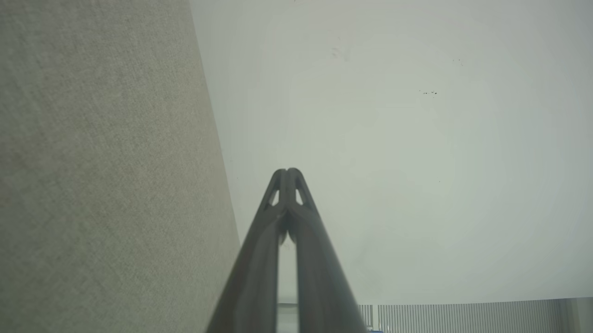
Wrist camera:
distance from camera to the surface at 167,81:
24.3 centimetres.
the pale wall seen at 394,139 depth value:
65.1 centimetres.
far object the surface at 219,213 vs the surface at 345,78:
The surface at 345,78.
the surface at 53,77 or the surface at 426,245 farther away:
The surface at 426,245.
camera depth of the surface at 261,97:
58.3 centimetres.
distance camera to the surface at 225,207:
43.4 centimetres.
